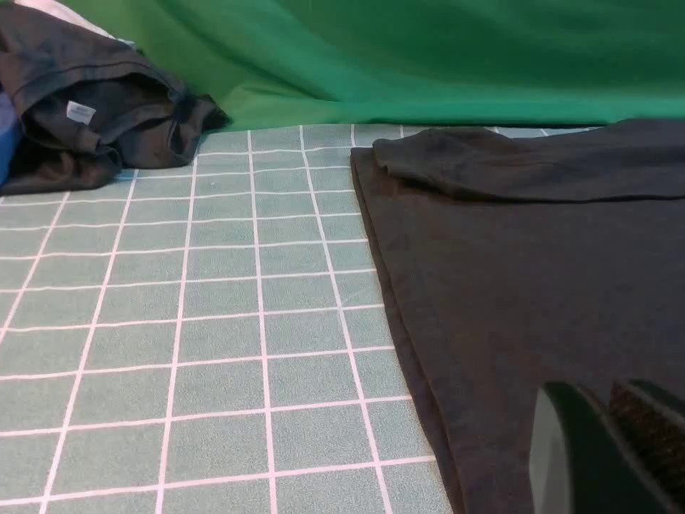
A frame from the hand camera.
Camera distance of the point at (81, 66) (centimeters)?
I'd say 54.1 cm.
Based on this photo, what's the distance between the point at (474, 173) and the point at (196, 94) (centimeters)?
Around 28.5 cm.
Along the viewing direction, how far away is the point at (10, 94) (centimeters)?
49.7 cm.
Under 80 cm from the camera, the point at (674, 355)?
Yes.
How do the point at (28, 490) and the point at (474, 173) compare, which is closer to the camera?
I'd say the point at (28, 490).
